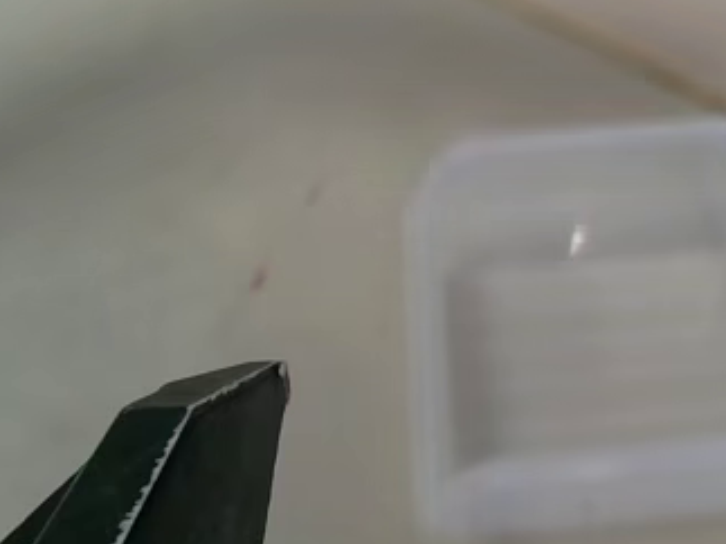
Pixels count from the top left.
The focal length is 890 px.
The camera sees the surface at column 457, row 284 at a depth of 26.0 centimeters.
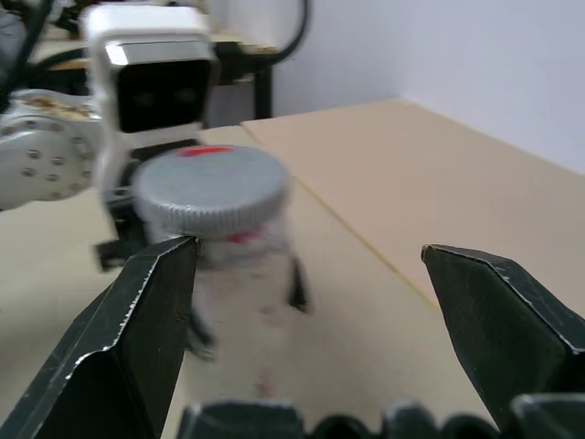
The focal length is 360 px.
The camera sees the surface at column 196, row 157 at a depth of 14.2 centimeters.
